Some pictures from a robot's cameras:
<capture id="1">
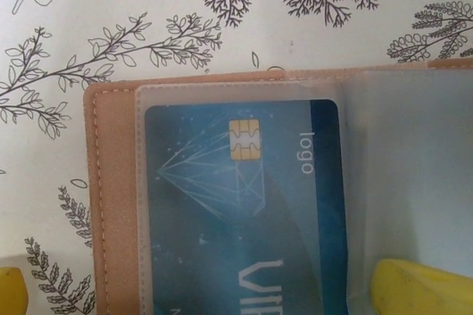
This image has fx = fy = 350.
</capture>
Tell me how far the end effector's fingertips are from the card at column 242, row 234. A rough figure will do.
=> 2 centimetres
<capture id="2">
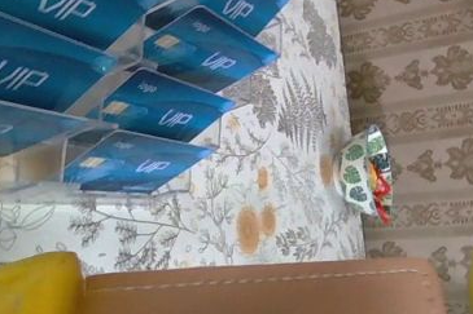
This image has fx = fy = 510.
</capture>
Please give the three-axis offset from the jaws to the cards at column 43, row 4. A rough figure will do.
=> left: 8 centimetres; up: 2 centimetres; forward: 10 centimetres
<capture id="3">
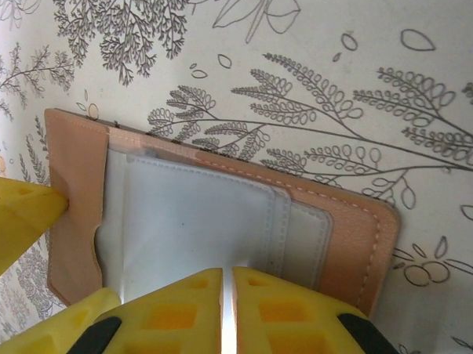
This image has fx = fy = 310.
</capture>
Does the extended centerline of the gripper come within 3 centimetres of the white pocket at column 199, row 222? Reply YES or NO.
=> YES
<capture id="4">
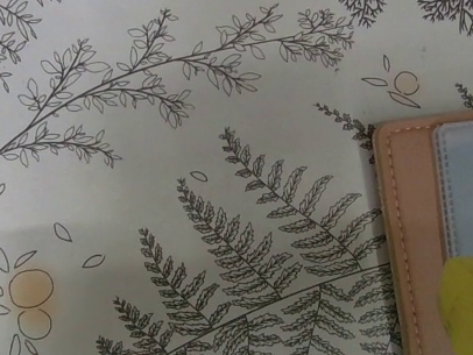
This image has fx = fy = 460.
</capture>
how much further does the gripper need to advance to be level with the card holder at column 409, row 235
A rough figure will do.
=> 3 centimetres
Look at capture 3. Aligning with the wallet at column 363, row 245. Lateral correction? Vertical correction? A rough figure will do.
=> right: 3 centimetres; up: 2 centimetres
